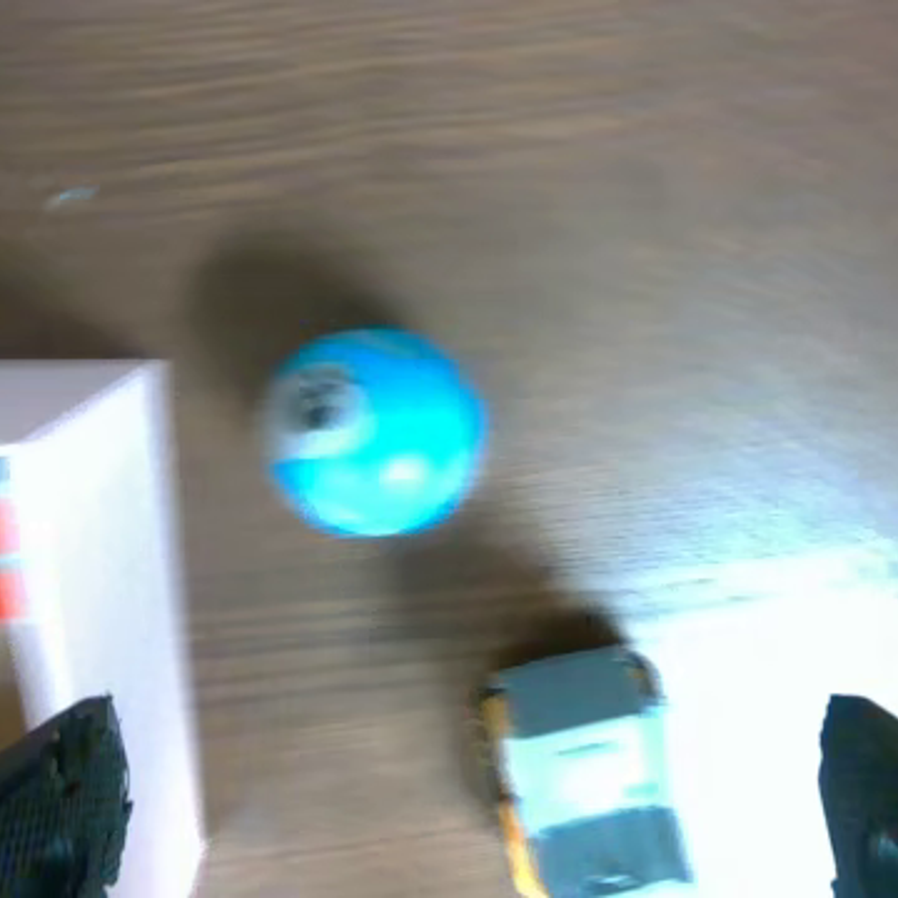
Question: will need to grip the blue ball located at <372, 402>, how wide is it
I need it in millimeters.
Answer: That'd be about 58 mm.

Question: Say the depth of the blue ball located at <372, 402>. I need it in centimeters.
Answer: 20.8 cm or so.

